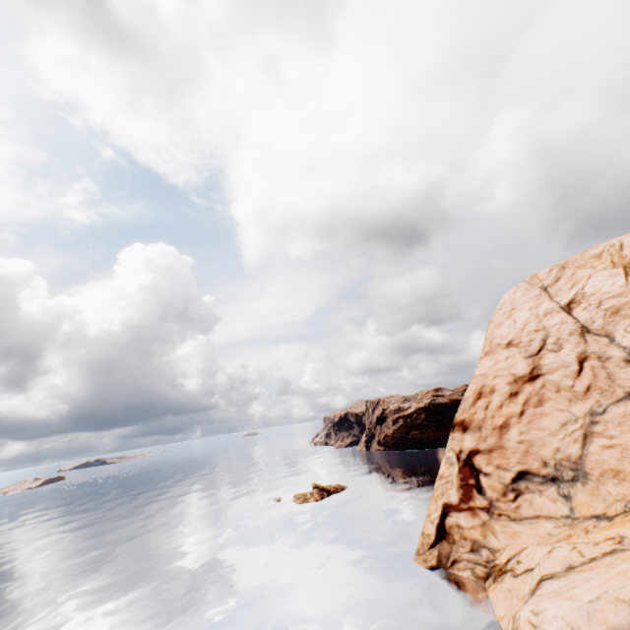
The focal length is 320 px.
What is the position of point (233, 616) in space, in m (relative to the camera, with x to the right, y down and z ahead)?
(-6.60, 24.53, 25.61)

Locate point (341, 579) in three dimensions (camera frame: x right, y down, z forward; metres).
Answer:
(2.37, 24.01, 28.61)

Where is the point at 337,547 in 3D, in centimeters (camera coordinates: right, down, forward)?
(246, 2589, 3503)

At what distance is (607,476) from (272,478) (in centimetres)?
6943

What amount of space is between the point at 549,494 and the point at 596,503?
403 centimetres

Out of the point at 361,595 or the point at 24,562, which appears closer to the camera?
the point at 361,595

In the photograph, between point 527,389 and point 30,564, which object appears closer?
point 527,389

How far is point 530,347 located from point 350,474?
48.7 meters

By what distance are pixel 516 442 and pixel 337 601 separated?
2320 centimetres

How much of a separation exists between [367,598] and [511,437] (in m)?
21.3

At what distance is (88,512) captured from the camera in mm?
73188

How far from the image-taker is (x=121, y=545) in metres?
46.7

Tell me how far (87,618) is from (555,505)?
4384 cm

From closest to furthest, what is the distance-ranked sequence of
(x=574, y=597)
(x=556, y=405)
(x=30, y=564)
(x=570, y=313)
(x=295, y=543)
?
(x=574, y=597), (x=556, y=405), (x=570, y=313), (x=295, y=543), (x=30, y=564)

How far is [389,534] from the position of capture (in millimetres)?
36469

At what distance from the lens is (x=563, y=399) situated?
3130 cm

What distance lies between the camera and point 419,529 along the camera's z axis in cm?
3659

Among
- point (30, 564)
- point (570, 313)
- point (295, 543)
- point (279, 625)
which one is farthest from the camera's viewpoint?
point (30, 564)

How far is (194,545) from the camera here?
139 ft

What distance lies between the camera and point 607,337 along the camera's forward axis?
2988cm

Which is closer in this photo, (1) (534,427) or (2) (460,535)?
(2) (460,535)

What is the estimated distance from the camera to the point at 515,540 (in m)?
26.9

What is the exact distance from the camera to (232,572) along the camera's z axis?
33.1 metres
